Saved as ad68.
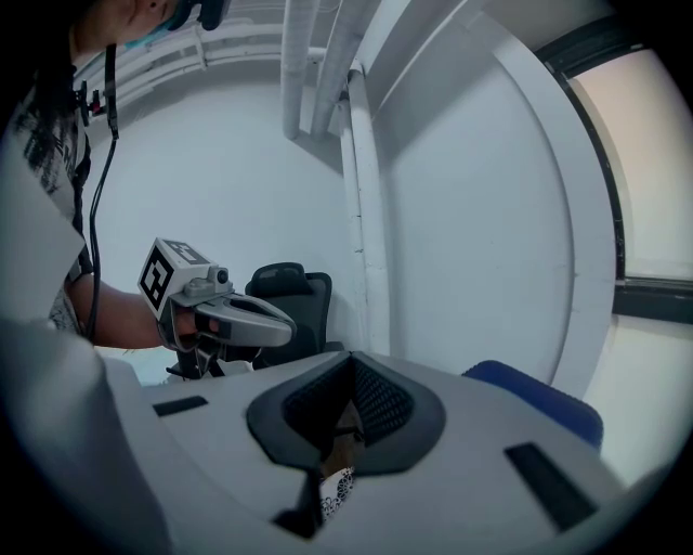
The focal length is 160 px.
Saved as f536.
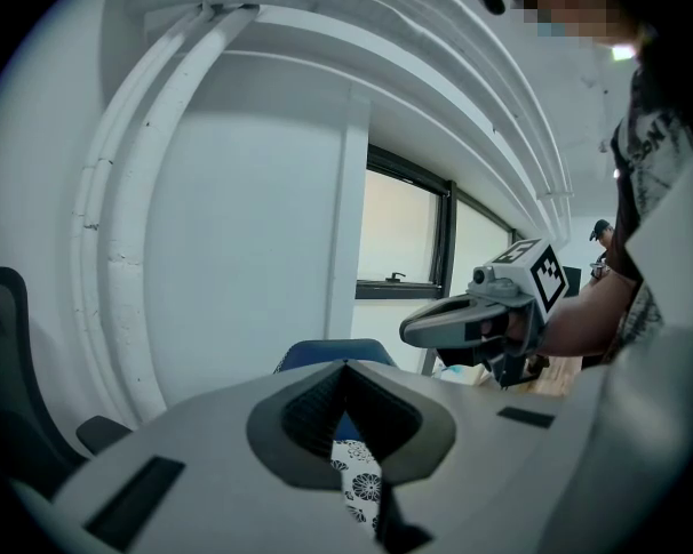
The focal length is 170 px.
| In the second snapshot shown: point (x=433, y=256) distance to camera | 1272 millimeters |
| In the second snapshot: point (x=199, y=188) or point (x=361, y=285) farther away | point (x=361, y=285) |
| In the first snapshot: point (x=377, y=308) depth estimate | 627 millimeters |
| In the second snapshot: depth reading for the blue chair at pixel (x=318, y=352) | 442 millimeters |
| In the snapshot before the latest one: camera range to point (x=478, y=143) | 321 millimeters |
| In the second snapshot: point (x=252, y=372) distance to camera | 547 millimeters |
